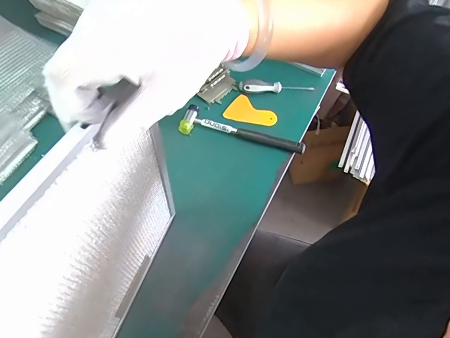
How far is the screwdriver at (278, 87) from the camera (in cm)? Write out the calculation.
Edge pixels: (238, 87), (314, 87)
Real span parallel to the image plane ≈ 16.3 cm
Span in the image = 314 - 238 = 76 px
Focal length ≈ 320 px
Distance = focal length · real span / span in the image = 320 · 16.3 / 76 = 68.6 cm
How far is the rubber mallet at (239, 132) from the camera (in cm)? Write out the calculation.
Edge pixels: (185, 112), (302, 153)
Real span parallel to the image plane ≈ 24.1 cm
Span in the image = √((302 - 185)² + (153 - 112)²) = 124 px
Distance = focal length · real span / span in the image = 320 · 24.1 / 124 = 62.2 cm
